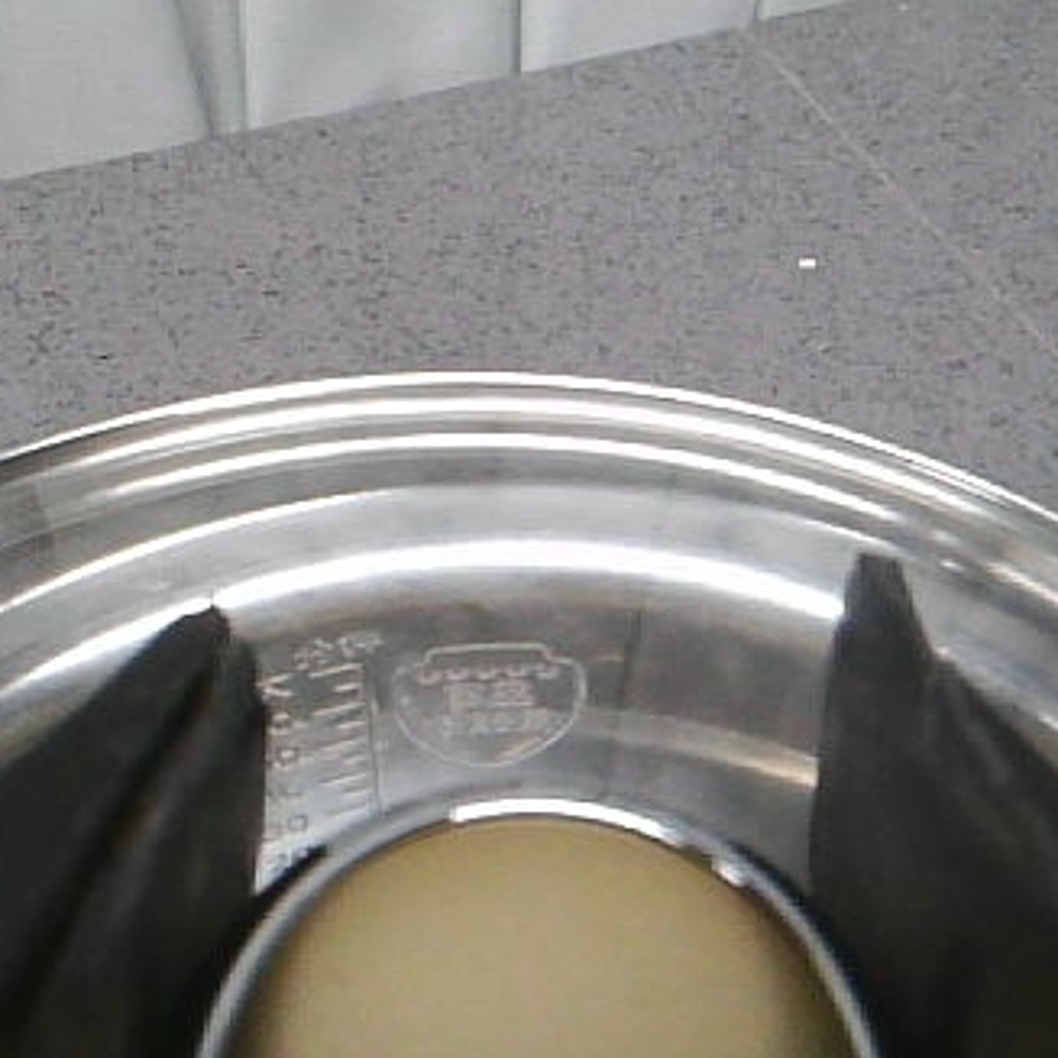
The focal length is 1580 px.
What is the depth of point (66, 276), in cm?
45.0
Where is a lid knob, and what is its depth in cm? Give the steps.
Pixel: (545, 1043)
Edges: (211, 1015), (865, 1015)
Span in the image = 865 - 211 = 654 px
Physical span ≈ 3.9 cm
Depth = focal length · physical span / span in the image = 1580 · 3.9 / 654 = 9.4 cm
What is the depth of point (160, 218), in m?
0.47
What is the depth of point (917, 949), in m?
0.10
